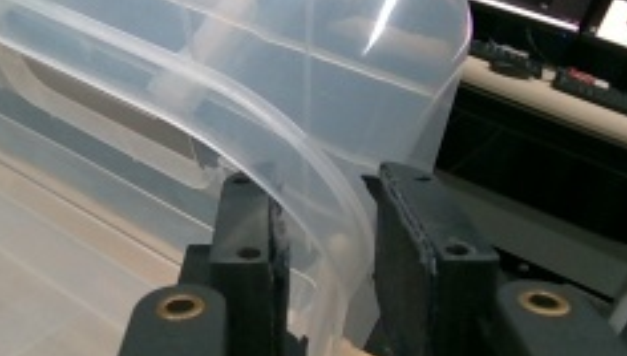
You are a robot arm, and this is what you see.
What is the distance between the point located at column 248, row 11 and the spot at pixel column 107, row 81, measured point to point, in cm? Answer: about 3.6 centimetres
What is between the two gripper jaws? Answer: The curved edge of a clear plastic container is between the jaws.
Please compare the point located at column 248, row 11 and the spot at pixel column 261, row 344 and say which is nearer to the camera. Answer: the spot at pixel column 261, row 344
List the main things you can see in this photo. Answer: Clear plastic bin, black gripper jaws, desk, screens
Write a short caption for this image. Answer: Robot gripper at a clear plastic edge
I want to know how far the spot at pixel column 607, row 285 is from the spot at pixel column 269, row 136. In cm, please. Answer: about 166.7 centimetres
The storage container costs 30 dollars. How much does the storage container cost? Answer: The storage container costs 30 dollars.
